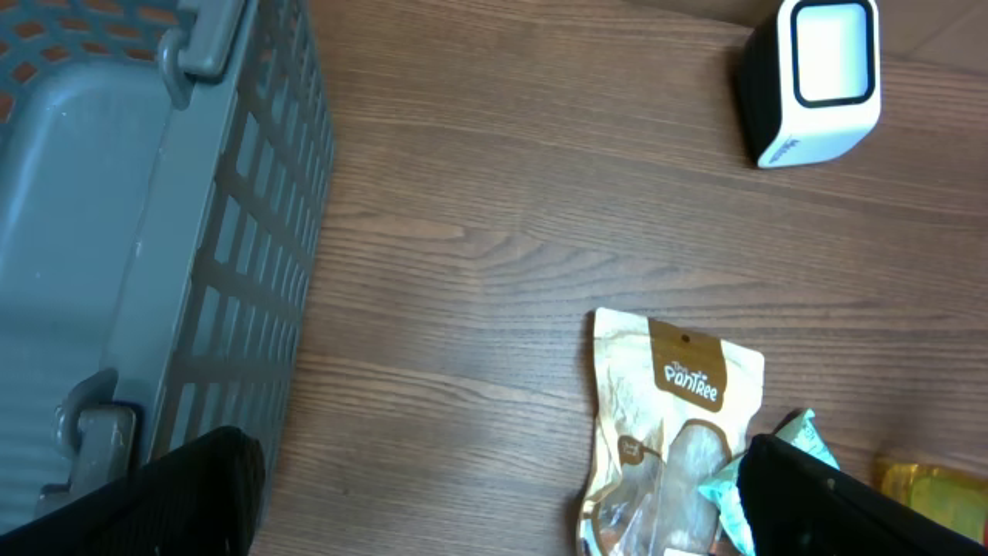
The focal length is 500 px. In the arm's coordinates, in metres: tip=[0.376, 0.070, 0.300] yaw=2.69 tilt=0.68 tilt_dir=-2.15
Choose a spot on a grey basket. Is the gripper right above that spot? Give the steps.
Grey basket: pixel (118, 201)
Spot straight below the gripper: (454, 407)
Error right in the image ≈ -0.264 m
Error up in the image ≈ 0.152 m
Image right, in the arm's axes = (cos(yaw), sin(yaw)) = (cos(2.69), sin(2.69)) = (-0.900, 0.436)
Image up, in the arm's axes = (-sin(yaw), cos(yaw)) = (-0.436, -0.900)
Move = error right × image right + error up × image up = -0.264 × (-0.900, 0.436) + 0.152 × (-0.436, -0.900) = (0.171, -0.252) m
New position = tip + move = (0.376, 0.070) + (0.171, -0.252) = (0.547, -0.182) m
Length of the move = √(0.171² + (-0.252)²) = 0.305 m
Lined up (within 0.02 m)? 0.305 ≥ 0.02, so no
